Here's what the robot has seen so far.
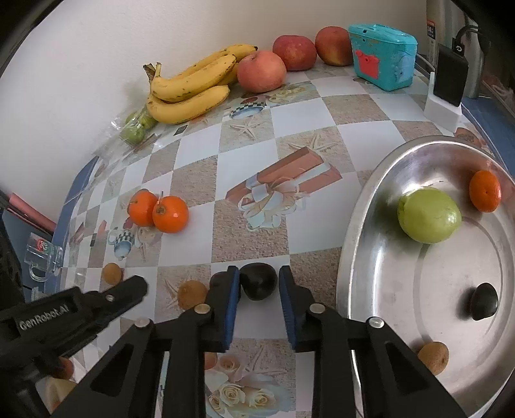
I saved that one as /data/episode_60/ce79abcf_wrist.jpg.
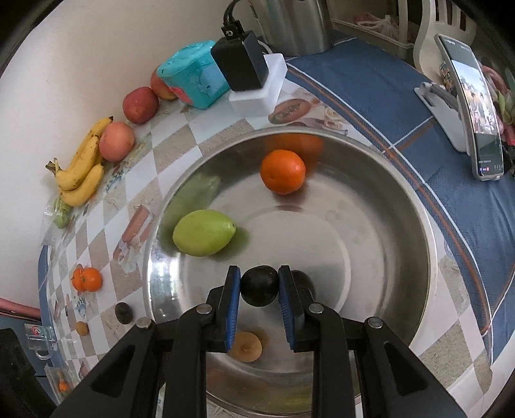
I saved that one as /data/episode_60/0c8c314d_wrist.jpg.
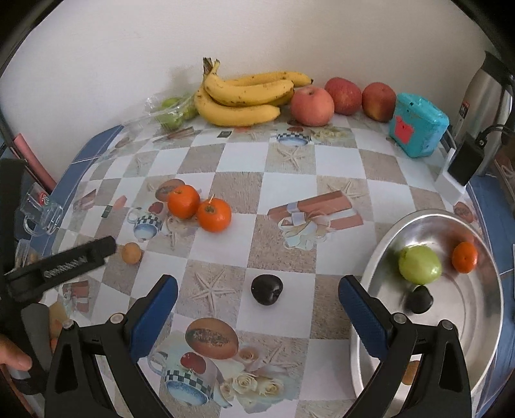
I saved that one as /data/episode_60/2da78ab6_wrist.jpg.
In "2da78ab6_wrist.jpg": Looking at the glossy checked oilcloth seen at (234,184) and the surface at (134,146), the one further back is the surface at (134,146).
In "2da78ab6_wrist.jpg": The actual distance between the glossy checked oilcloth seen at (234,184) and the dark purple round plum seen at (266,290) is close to 14 centimetres.
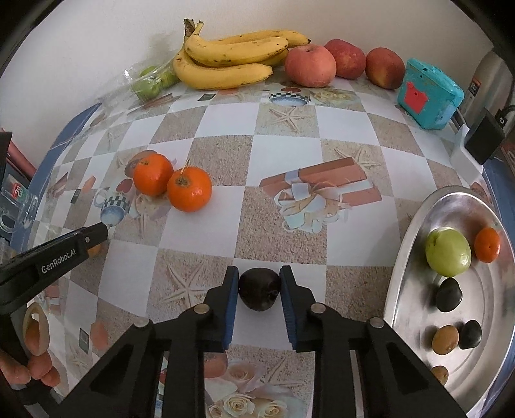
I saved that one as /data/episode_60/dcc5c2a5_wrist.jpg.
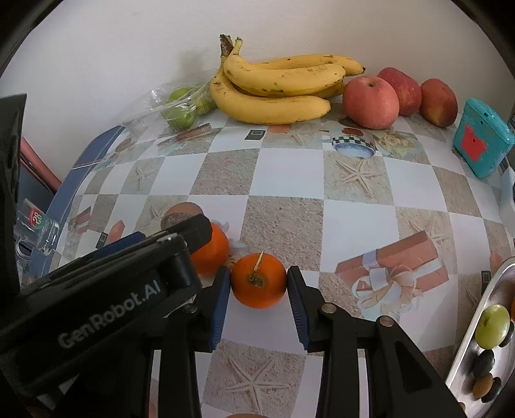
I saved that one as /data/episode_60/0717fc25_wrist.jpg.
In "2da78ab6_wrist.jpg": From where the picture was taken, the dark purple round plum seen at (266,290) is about 16 centimetres away.
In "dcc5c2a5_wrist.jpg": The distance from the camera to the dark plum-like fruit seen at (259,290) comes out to 11 centimetres.
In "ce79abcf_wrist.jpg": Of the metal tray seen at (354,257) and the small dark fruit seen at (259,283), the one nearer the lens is the metal tray.
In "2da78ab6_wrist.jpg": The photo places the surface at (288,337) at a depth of 15 centimetres.
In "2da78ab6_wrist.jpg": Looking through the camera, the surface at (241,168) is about 26 centimetres away.
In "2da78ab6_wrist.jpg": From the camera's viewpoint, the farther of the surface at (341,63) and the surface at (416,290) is the surface at (341,63).
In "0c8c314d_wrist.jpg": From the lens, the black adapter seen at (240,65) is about 15 centimetres away.
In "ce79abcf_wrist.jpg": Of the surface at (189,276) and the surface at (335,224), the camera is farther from the surface at (189,276).
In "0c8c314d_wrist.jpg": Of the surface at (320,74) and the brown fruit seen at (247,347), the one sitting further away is the surface at (320,74).
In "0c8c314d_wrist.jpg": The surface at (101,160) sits 30 centimetres from the camera.
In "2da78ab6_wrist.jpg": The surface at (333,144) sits 26 centimetres from the camera.
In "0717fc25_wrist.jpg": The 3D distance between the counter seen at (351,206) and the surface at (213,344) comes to 14 centimetres.
